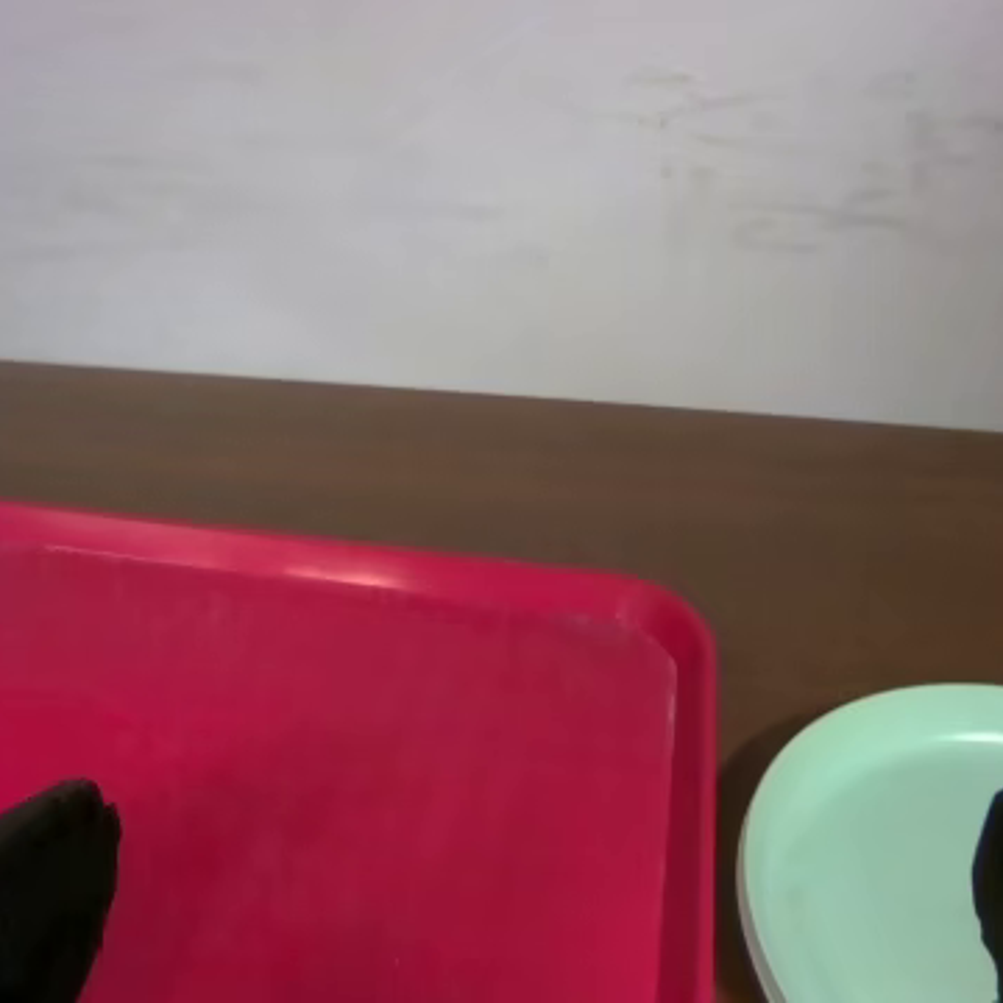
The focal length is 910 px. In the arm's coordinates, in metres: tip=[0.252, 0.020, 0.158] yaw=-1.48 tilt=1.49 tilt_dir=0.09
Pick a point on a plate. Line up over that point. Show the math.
Plate: at (879, 784)
Where the gripper would land: below the image
Offset right in the image ≈ 0.117 m
Offset up in the image ≈ 0.157 m
Image right, in the arm's axes = (cos(yaw), sin(yaw)) = (cos(-1.48), sin(-1.48)) = (0.091, -0.996)
Image up, in the arm's axes = (-sin(yaw), cos(yaw)) = (0.996, 0.091)
Move = offset right * image right + offset up * image up = 0.117 * (0.091, -0.996) + 0.157 * (0.996, 0.091) = (0.167, -0.102) m
New position = tip + move = (0.252, 0.020) + (0.167, -0.102) = (0.419, -0.082) m
Length of the move = sqrt(0.167^2 + (-0.102)^2) = 0.196 m
Lined up before moving (within 0.02 m)? 0.196 >= 0.02, so no
